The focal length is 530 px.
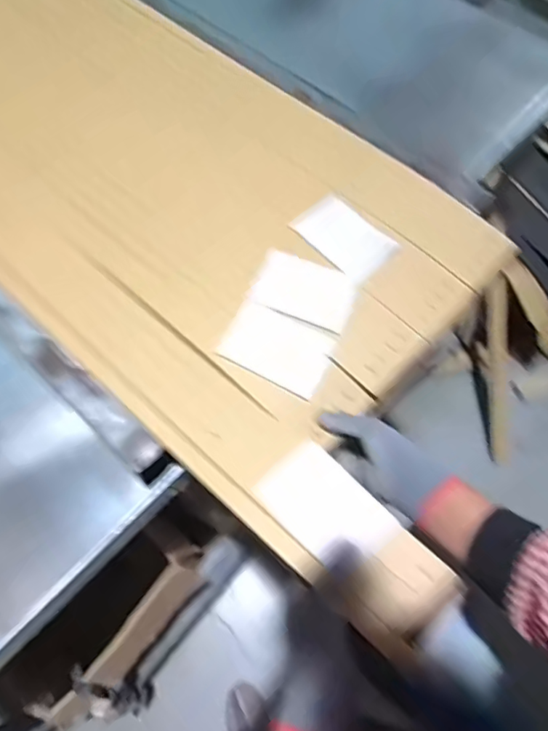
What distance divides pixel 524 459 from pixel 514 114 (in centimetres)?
100.7

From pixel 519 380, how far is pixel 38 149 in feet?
4.25

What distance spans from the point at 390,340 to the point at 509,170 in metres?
0.90

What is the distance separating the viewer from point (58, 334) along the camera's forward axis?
0.59 metres

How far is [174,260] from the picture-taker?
2.057 feet

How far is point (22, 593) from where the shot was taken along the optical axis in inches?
22.38

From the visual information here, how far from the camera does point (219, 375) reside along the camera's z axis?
569 millimetres

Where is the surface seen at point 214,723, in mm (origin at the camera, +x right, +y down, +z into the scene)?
(-174, 1032, 1568)

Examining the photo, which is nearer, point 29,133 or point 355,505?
point 355,505

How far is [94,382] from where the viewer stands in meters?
0.57

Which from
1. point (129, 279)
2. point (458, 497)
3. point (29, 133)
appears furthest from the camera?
point (29, 133)

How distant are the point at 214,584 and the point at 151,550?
0.22 meters

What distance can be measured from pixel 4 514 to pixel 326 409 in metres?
0.38

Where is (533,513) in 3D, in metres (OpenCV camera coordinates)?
(0.782, 0.444, 1.635)

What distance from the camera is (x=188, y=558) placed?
104.6cm

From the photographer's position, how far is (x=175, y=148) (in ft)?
2.30

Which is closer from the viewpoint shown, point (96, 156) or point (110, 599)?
point (96, 156)

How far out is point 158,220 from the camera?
0.65 metres

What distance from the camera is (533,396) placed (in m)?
1.49

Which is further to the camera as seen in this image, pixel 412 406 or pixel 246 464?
pixel 412 406

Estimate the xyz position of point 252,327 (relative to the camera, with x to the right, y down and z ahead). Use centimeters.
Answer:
(-2.4, -4.2, 59.2)

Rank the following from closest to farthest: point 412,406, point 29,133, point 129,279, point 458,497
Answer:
point 458,497
point 129,279
point 29,133
point 412,406

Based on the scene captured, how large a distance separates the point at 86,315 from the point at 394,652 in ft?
1.48
